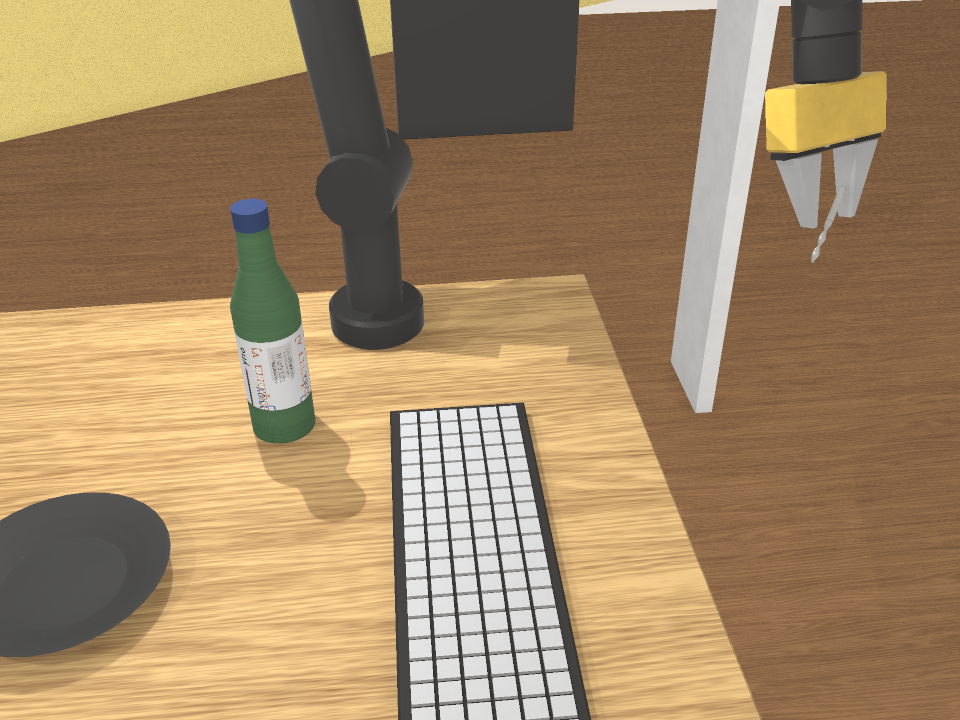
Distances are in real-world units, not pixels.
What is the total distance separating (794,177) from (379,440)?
0.45 meters

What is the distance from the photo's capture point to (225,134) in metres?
3.89

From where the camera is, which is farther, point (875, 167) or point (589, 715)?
point (875, 167)

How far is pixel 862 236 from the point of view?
123.67 inches

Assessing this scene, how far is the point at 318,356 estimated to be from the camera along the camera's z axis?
40.24 inches

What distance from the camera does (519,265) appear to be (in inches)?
118.40

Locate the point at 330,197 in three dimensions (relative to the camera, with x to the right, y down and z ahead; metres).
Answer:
(-0.146, -0.158, 0.938)

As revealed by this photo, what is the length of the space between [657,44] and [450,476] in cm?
437.6

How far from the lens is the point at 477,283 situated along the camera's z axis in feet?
3.75

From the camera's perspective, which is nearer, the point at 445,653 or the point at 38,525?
the point at 445,653

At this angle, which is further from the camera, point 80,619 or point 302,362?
point 302,362

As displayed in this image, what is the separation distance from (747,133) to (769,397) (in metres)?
0.76

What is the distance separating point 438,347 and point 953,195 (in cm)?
295.6

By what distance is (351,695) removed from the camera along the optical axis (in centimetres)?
68.2

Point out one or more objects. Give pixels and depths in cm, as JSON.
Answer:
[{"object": "plate", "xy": [76, 569], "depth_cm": 77.5}, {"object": "bottle", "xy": [269, 332], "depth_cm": 83.5}]

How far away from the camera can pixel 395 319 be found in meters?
1.02

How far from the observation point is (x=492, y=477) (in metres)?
0.84

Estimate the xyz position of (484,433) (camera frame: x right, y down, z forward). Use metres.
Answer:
(0.004, 0.068, 0.889)
